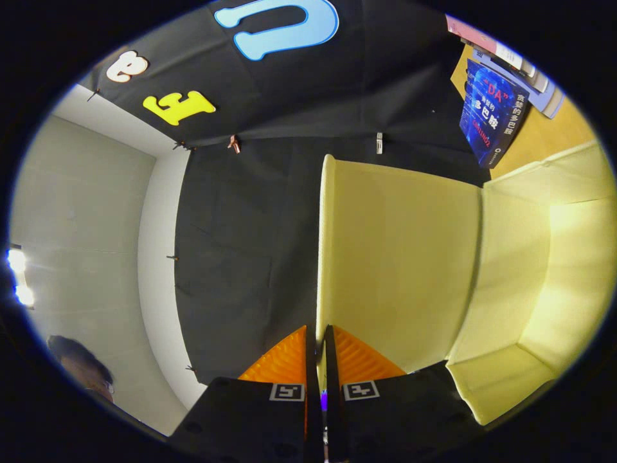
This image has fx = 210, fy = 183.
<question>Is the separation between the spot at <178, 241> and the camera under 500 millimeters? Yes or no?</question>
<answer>no</answer>
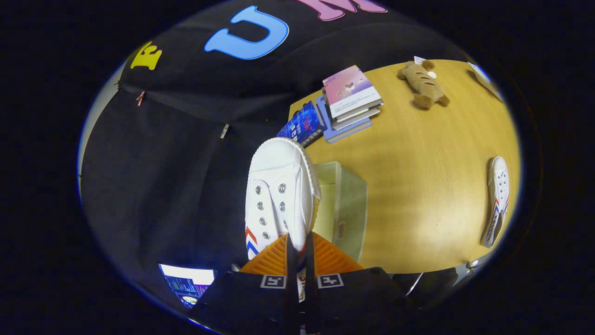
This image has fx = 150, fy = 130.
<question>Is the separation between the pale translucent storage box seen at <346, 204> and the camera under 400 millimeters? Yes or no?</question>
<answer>yes</answer>
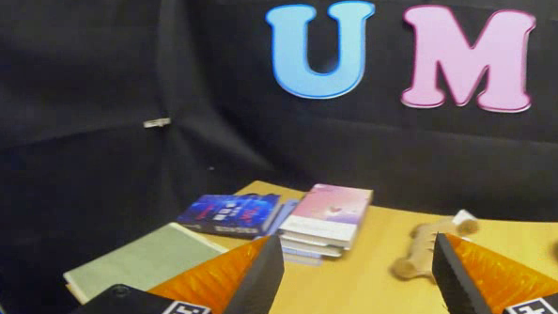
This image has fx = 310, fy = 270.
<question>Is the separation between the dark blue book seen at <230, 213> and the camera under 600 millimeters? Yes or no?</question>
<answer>no</answer>
